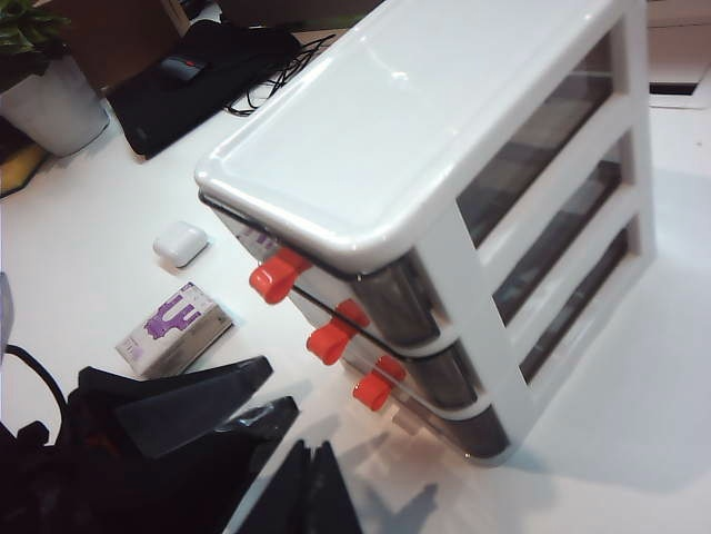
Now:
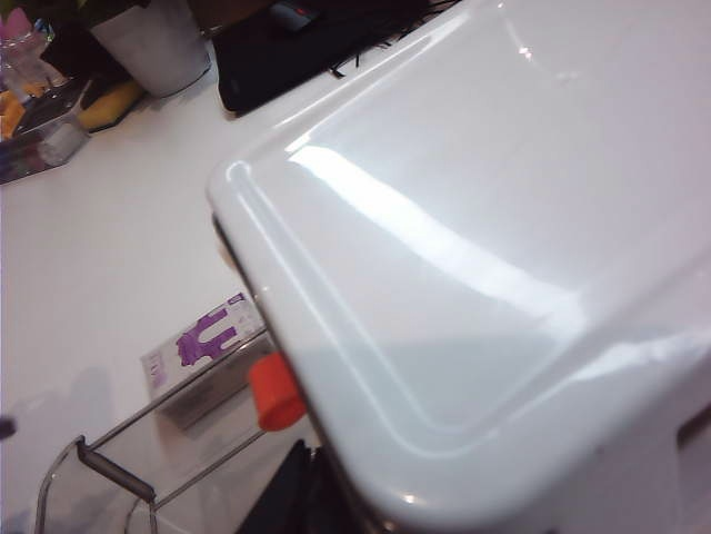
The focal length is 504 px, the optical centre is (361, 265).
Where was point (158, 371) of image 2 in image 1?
[134, 349]
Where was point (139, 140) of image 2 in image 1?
[53, 195]
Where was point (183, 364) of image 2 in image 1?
[155, 338]
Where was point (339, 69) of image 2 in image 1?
[233, 106]
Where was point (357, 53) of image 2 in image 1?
[246, 92]
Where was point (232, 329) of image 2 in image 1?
[190, 306]
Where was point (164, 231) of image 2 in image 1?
[102, 262]
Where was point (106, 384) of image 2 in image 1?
hidden
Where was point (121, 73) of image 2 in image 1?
[22, 140]
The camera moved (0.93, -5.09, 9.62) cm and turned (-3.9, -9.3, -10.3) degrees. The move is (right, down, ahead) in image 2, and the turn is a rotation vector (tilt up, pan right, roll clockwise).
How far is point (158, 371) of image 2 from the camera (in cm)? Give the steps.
In image 1: (134, 349)
Lens distortion: small
Corrected for the turn = (134, 349) rotated by (3.9, 9.3, 10.3) degrees = (220, 278)
Parallax in y = 278 - 371 = -93 px
Pixels from centre = 278 - 265 = 13 px
Depth = (focal length * move down - pixels from centre * move ahead) / parallax = (504 * (-5.09) - 13 * 9.62) / (-93) = (-2565.36 - 125.06) / (-93) = -2690.42 / (-93) = 28.9 cm
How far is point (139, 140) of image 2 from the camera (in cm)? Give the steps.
In image 1: (53, 195)
Lens distortion: small
Corrected for the turn = (53, 195) rotated by (3.9, 9.3, 10.3) degrees = (171, 123)
Parallax in x = 171 - 139 = 32 px
Pixels from centre = 171 - 361 = -190 px
Depth = (focal length * move right - pixels from centre * move ahead) / parallax = (504 * 0.93 - (-190) * 9.62) / 32 = (468.72 - (-1827.8)) / 32 = 2296.52 / 32 = 71.8 cm
